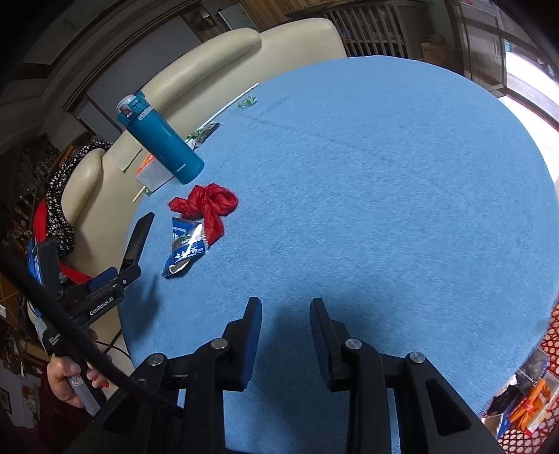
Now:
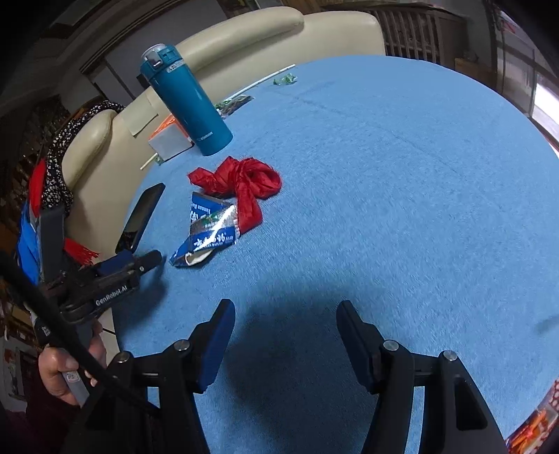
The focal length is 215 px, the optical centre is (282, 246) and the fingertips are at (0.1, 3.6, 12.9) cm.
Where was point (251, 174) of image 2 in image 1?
[212, 197]
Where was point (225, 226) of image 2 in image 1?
[196, 240]
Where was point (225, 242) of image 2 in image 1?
[197, 253]
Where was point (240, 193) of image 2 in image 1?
[206, 213]
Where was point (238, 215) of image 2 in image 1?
[205, 231]
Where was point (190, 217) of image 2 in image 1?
[173, 238]
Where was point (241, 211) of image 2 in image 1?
[206, 227]
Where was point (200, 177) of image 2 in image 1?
[177, 204]
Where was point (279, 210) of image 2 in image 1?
[235, 222]
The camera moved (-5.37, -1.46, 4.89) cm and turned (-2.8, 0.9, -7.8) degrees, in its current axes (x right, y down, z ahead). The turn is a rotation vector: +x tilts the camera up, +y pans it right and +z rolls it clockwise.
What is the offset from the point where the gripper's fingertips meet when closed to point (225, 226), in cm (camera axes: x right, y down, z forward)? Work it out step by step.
In image 1: (196, 240)
Lens distortion: too large to triangulate
Estimated depth ≈ 20.1 cm
Right of the camera ≈ -5.6 cm
Down from the camera ≈ -1.9 cm
Offset = (right, down, depth) - fingertips = (-5.6, -1.9, 20.1) - (0.1, 3.6, 12.9) = (-5.7, -5.5, 7.2) cm
Between the fingers? no
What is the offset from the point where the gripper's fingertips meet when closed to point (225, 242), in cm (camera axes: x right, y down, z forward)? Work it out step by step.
In image 1: (197, 253)
Lens distortion: too large to triangulate
Estimated depth ≈ 20.1 cm
Right of the camera ≈ -5.5 cm
Down from the camera ≈ -0.3 cm
Offset = (right, down, depth) - fingertips = (-5.5, -0.3, 20.1) - (0.1, 3.6, 12.9) = (-5.6, -3.9, 7.2) cm
Between the fingers? no
